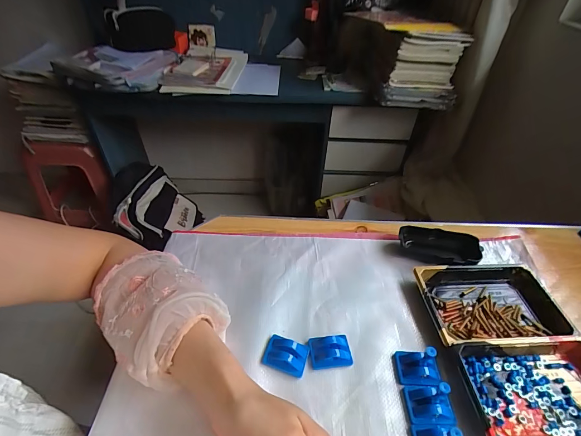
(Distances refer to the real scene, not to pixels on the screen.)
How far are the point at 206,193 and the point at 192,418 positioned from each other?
1.62 m

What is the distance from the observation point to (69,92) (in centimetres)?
114.1

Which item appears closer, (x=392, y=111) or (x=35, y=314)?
(x=392, y=111)

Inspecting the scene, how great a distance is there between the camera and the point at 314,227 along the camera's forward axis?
0.51 meters

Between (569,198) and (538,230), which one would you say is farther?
(569,198)

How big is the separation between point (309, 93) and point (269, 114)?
15.2cm

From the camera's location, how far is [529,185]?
4.241 feet

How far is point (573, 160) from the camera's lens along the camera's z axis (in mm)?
1182

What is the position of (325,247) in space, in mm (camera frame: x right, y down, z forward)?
(53, 44, 476)

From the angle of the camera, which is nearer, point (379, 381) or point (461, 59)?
point (379, 381)

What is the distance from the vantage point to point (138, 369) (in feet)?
0.94

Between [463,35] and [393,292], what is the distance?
0.92 meters

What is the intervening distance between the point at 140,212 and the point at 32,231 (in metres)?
1.10

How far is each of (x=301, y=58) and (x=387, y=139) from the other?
511mm

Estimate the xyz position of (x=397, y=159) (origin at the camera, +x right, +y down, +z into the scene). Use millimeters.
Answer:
(414, -226, 1236)

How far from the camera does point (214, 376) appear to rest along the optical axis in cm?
26.4

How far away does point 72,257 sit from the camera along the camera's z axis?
0.34 meters

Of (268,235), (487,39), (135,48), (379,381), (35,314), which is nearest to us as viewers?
(379,381)

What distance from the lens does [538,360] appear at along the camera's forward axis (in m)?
0.36

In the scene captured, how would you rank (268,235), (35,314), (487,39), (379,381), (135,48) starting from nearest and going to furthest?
(379,381), (268,235), (487,39), (135,48), (35,314)

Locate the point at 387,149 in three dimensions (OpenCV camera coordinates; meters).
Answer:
(0.372, -0.261, 1.220)

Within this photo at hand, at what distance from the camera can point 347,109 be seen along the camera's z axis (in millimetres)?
1094

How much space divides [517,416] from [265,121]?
1007 millimetres
